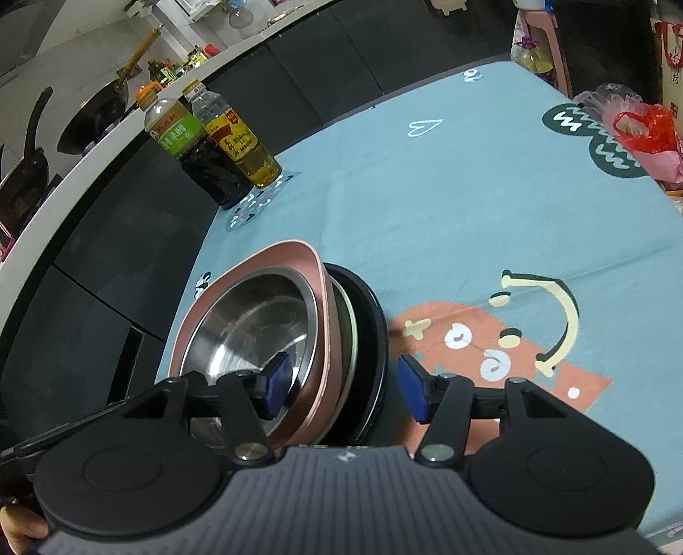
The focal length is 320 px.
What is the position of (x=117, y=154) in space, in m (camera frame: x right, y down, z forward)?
(-0.436, -0.248, 0.457)

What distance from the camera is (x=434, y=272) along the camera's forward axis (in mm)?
232

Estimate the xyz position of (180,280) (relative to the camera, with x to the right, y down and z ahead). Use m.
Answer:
(-0.327, -0.007, 0.576)

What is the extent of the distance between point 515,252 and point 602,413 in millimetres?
128

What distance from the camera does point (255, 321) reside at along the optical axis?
199 millimetres

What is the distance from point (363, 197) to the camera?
1.090 ft

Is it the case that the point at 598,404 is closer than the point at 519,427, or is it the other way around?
the point at 519,427

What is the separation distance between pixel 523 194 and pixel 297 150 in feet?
1.30

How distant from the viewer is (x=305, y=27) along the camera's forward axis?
1.19 metres

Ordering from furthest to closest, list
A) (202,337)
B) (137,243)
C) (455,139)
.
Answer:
1. (137,243)
2. (455,139)
3. (202,337)

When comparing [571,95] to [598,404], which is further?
[571,95]

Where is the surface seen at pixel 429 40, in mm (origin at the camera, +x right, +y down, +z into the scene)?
(432, -1233, 1218)

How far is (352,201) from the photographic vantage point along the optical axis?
1.110 ft

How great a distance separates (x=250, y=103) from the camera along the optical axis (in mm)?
988

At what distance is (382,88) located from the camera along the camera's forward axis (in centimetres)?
147.7

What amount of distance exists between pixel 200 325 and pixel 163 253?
45.0 centimetres

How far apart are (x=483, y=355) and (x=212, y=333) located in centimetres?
17.3

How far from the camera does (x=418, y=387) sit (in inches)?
3.92

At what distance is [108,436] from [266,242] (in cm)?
34.9

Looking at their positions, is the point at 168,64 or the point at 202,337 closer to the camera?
the point at 202,337

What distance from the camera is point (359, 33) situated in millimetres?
1218

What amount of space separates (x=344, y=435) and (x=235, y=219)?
0.42 m

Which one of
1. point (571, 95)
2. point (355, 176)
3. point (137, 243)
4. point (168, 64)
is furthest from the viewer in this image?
point (168, 64)
